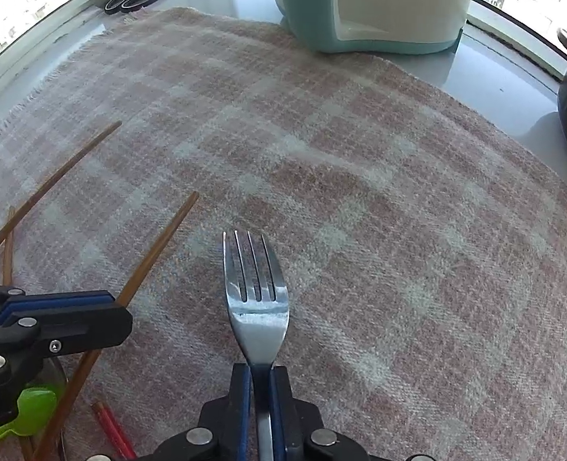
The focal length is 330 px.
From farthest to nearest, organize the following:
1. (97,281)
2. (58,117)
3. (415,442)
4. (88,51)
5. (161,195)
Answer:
(88,51) → (58,117) → (161,195) → (97,281) → (415,442)

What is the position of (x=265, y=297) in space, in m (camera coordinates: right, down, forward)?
(-0.007, 0.027, 0.130)

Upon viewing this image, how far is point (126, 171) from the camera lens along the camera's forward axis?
0.580ft

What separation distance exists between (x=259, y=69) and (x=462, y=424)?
0.242 meters

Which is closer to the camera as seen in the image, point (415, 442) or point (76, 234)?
point (415, 442)

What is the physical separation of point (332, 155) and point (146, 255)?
0.110 meters

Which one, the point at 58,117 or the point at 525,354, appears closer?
the point at 525,354

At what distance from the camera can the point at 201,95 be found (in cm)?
20.3

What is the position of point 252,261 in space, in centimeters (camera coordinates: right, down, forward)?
(-1.4, 1.3, 14.0)

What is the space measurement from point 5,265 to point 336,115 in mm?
230

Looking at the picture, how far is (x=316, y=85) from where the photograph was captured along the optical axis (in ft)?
0.657

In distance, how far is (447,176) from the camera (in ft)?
0.545

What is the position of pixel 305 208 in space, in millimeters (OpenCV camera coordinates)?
(11, -11, 158)

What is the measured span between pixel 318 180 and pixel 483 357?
4.67 inches

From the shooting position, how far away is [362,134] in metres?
0.179

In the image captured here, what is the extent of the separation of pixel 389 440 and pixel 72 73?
38.1cm

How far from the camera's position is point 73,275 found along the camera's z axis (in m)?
0.148

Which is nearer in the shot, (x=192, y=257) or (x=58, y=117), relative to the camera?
(x=192, y=257)

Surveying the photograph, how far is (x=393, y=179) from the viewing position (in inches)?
6.46

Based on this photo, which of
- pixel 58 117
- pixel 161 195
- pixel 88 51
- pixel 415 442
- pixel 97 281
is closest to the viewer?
pixel 415 442

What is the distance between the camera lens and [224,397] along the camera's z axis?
9.1cm

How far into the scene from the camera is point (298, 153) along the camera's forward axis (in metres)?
0.173

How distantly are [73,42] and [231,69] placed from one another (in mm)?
267
